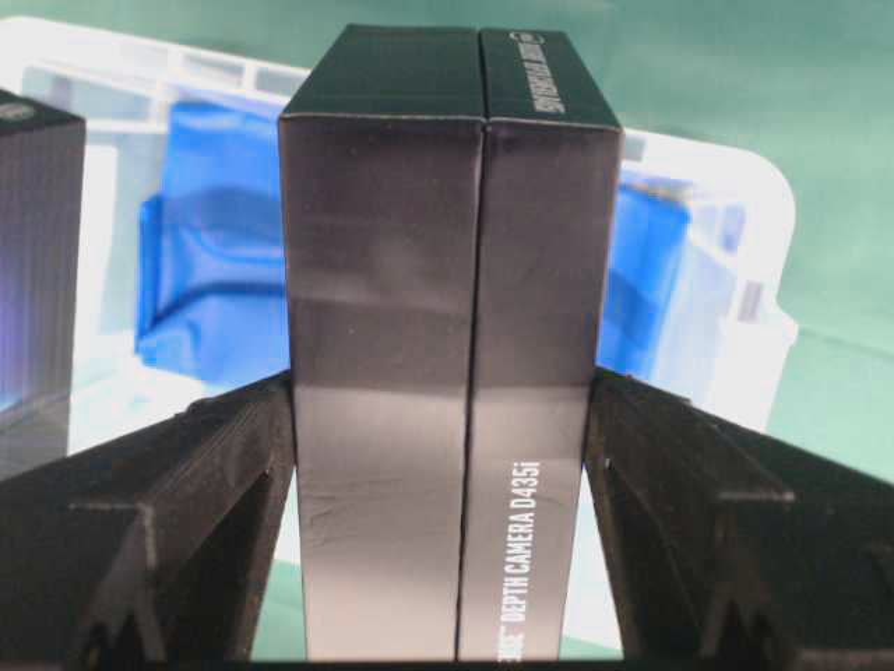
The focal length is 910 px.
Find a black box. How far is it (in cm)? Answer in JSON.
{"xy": [380, 133], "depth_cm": 11.8}
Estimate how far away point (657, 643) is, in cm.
11.6
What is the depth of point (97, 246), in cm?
49.9
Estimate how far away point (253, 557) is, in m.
0.126
